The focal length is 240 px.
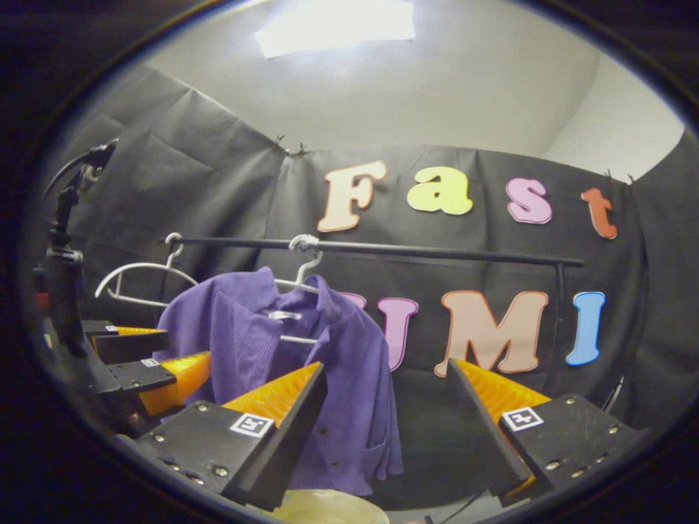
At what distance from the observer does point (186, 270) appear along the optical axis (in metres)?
0.63

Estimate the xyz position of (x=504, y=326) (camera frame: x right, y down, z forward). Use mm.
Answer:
(429, 207, 520)

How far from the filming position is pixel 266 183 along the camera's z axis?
91.8 centimetres

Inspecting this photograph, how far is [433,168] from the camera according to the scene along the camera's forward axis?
2.670ft

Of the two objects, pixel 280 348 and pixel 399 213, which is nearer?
pixel 280 348

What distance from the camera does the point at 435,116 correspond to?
1151mm

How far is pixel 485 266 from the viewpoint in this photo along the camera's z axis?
611 millimetres

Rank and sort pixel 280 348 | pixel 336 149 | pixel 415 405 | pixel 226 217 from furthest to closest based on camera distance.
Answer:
pixel 336 149 > pixel 226 217 > pixel 415 405 > pixel 280 348

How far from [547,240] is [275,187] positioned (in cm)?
112.5

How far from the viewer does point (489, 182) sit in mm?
729

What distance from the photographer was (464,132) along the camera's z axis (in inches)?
46.26

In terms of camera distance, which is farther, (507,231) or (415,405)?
(507,231)

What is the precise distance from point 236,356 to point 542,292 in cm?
77.0

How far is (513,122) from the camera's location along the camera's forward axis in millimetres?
966

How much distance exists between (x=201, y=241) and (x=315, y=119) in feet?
4.87

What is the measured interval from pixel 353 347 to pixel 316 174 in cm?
86.3

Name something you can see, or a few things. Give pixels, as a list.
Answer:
- shirt [279,364]
- hamper [330,509]

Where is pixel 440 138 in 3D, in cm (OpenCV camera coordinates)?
(56.6, -94.3, 125.5)
